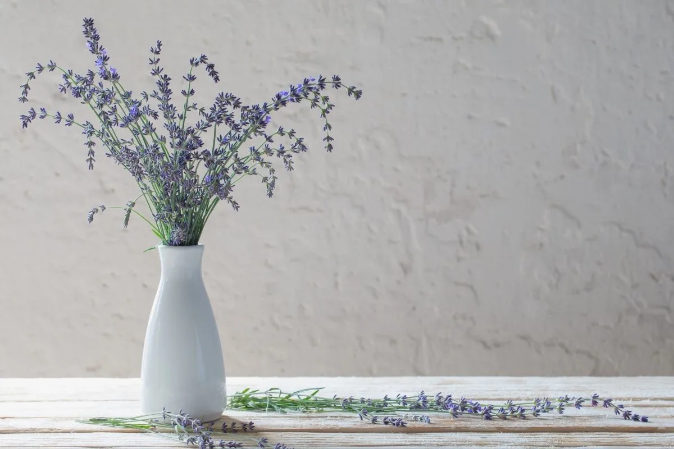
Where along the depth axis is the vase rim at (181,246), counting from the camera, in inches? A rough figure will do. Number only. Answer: 38
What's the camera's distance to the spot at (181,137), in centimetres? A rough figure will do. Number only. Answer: 95
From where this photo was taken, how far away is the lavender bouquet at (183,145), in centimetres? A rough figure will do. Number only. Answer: 95
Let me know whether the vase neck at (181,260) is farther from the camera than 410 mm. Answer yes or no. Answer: Yes
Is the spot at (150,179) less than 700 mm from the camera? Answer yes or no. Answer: No
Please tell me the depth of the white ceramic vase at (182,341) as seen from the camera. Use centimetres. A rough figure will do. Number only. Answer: 96
